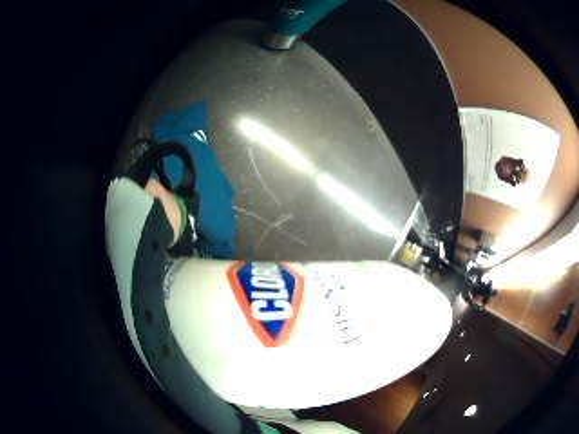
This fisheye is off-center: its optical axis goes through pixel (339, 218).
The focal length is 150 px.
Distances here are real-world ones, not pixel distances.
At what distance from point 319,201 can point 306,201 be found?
0.090ft

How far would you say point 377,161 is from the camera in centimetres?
35.9

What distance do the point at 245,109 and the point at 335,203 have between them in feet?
0.89

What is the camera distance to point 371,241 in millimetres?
421

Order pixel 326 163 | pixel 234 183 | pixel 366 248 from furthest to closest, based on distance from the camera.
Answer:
pixel 366 248 → pixel 326 163 → pixel 234 183

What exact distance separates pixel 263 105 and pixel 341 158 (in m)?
0.20

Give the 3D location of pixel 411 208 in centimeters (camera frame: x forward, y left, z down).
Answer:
(50.4, -26.5, -3.7)

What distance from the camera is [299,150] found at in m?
0.26

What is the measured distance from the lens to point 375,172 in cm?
36.4

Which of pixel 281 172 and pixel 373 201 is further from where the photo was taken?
pixel 373 201

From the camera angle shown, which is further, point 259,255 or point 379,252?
point 379,252

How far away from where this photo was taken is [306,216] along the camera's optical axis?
0.30m

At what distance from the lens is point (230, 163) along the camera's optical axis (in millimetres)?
197

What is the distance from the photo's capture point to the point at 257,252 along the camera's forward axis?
0.863 feet

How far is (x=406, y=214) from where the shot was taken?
492 millimetres

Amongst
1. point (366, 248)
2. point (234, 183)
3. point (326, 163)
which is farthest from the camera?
point (366, 248)

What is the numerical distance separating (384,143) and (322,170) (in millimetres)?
196

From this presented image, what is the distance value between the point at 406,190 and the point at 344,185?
0.25 meters

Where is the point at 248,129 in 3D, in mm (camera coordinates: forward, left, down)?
(197, 159, -158)

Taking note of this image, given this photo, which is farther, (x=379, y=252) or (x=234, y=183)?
(x=379, y=252)

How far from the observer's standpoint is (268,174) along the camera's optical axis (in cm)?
24.1

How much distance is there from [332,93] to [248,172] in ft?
0.80

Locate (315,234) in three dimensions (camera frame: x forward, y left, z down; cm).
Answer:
(32.1, 5.2, 3.4)
